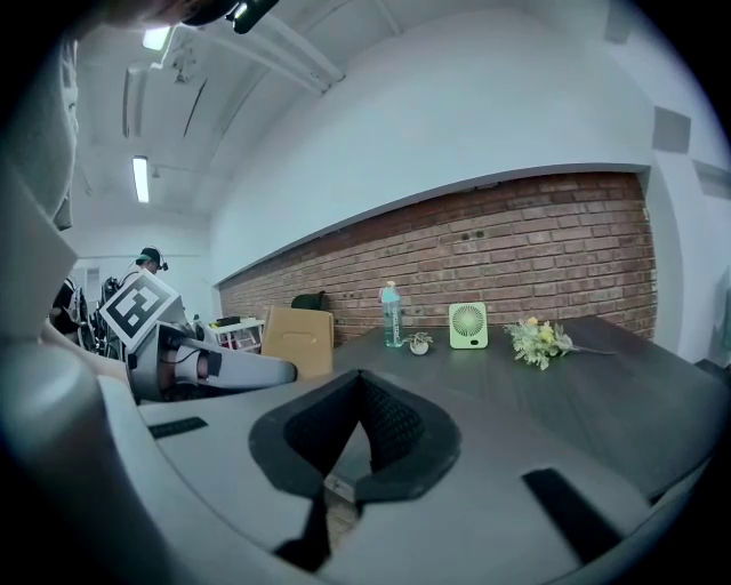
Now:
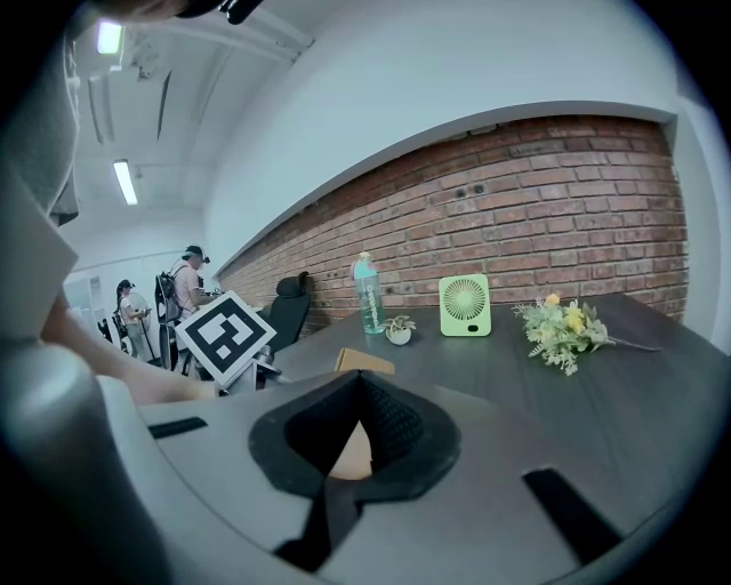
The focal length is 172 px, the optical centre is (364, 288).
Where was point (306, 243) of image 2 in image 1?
[324, 265]
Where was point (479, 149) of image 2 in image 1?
[482, 201]
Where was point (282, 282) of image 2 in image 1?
[299, 298]
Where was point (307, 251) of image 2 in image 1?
[325, 273]
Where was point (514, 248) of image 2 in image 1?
[505, 281]
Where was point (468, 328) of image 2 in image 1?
[471, 342]
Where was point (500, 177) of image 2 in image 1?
[498, 225]
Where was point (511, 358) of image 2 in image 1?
[503, 364]
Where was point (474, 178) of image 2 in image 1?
[477, 225]
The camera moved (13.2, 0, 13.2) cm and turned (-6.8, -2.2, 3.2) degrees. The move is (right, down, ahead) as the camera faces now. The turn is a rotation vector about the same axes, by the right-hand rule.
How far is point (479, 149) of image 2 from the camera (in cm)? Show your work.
Match in image 1: (482, 201)
Lens distortion: too large to triangulate
Estimated depth ≈ 47.7 cm
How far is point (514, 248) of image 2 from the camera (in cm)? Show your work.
Match in image 1: (505, 281)
Lens distortion: too large to triangulate
Estimated depth ≈ 50.1 cm
